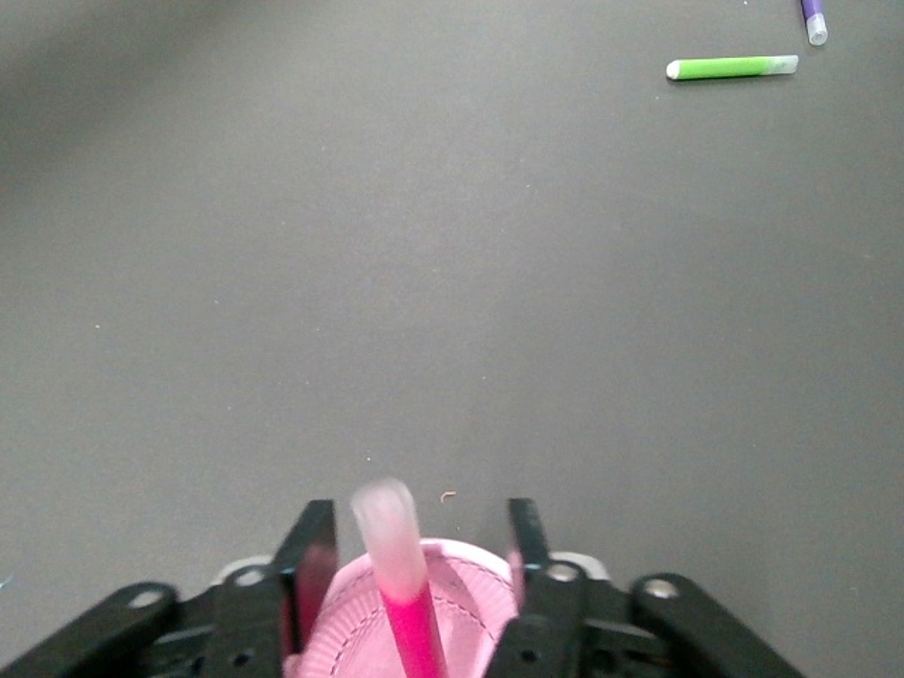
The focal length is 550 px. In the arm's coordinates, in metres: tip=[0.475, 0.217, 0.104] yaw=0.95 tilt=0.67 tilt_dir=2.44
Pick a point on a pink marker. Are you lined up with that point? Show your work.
Pink marker: pixel (399, 579)
Going straight down, the gripper lands at: (422, 552)
Offset right in the image ≈ -0.005 m
Offset up in the image ≈ -0.010 m
Image right, in the arm's axes = (cos(yaw), sin(yaw)) = (cos(0.95), sin(0.95)) = (0.582, 0.813)
Image up, in the arm's axes = (-sin(yaw), cos(yaw)) = (-0.813, 0.582)
Move = offset right · image right + offset up · image up = -0.005 · (0.582, 0.813) + (-0.010) · (-0.813, 0.582) = (0.005, -0.010) m
Target = tip + move = (0.475, 0.217) + (0.005, -0.010) = (0.480, 0.207) m
Distance to move = √(0.005² + (-0.010)²) = 0.011 m
Lined up (within 0.02 m)? 0.011 < 0.02, so yes
